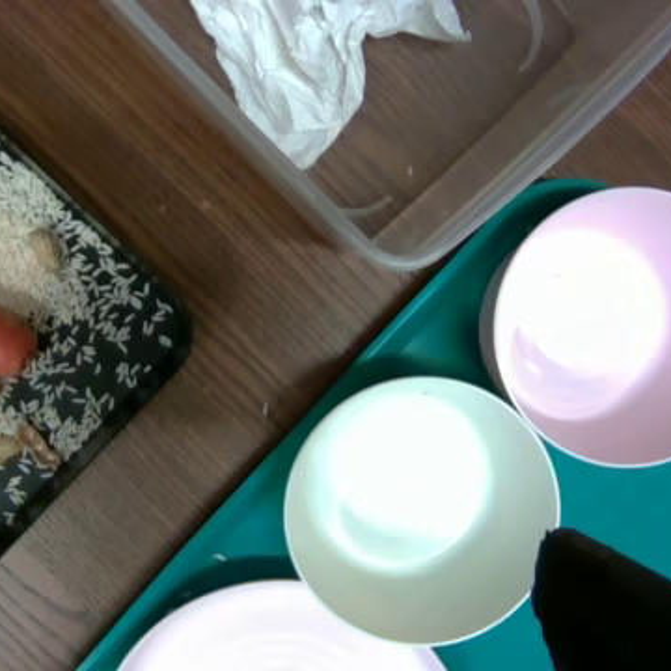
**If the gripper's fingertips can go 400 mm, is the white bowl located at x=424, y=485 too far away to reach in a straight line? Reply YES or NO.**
NO

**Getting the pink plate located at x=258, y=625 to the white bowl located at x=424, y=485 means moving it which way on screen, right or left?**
Right

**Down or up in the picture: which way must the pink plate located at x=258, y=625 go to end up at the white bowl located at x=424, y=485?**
Up

